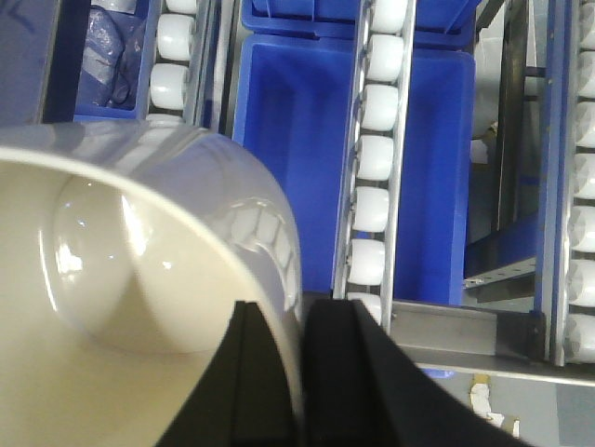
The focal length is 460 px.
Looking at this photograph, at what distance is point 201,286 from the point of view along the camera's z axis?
16.6 cm

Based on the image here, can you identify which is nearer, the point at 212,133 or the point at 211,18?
the point at 212,133

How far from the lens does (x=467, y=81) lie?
0.69 m

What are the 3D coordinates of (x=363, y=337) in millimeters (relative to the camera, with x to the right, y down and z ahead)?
(13, 25, 91)

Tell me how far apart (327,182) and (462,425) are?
0.72m

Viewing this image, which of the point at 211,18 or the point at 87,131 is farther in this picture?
the point at 211,18

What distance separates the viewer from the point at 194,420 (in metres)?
0.07

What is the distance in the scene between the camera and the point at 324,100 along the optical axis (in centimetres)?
83.8

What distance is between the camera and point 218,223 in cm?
9.5

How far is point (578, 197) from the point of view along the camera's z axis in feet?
1.05

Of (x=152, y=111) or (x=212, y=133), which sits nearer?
(x=212, y=133)

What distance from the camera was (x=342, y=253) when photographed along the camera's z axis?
31.5 cm

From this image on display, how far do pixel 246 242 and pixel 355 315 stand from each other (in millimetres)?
29

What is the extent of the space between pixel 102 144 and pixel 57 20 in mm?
248

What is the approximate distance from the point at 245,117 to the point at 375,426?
69.5 cm

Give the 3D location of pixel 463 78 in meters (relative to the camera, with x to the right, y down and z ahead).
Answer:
(0.245, -0.195, 0.693)

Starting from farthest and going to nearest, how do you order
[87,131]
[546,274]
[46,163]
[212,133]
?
[546,274] > [212,133] > [87,131] > [46,163]

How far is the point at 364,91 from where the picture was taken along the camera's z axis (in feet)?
1.07

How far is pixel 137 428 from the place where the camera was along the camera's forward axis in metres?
0.15

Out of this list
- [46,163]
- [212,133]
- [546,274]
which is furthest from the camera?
[546,274]

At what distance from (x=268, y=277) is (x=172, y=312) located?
3.27 inches

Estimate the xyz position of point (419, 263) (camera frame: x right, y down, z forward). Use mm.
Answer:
(198, 86, 758)

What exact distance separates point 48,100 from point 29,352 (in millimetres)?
195
